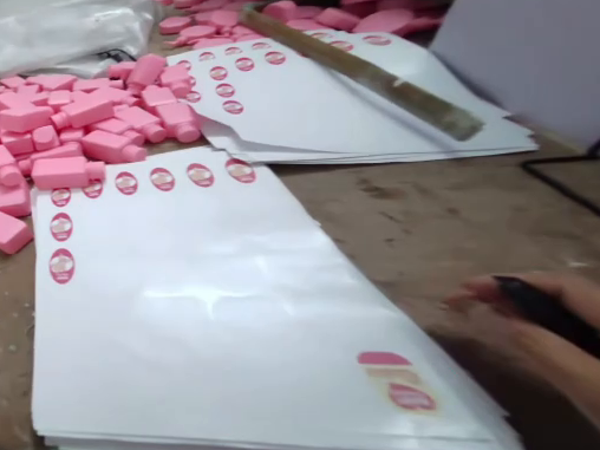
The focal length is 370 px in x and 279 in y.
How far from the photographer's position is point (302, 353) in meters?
0.340

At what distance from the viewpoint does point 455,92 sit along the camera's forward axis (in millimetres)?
630

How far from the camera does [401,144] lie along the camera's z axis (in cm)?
55.9

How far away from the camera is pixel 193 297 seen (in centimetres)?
34.5

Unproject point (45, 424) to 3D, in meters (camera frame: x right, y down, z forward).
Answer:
(-0.141, 0.190, 0.252)

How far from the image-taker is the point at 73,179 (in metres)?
0.402

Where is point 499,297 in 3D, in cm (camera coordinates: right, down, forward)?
(9.0, 4.8, 33.9)

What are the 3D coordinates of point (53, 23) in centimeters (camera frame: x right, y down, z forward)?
(-35.8, -51.4, 60.3)

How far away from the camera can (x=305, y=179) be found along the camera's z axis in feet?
1.656

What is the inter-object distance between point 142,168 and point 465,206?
10.88 inches

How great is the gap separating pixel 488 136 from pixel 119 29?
1.744 ft

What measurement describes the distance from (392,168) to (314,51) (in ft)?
0.893

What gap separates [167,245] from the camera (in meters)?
0.378

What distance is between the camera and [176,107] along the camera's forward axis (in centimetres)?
53.3

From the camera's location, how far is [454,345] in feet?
1.326
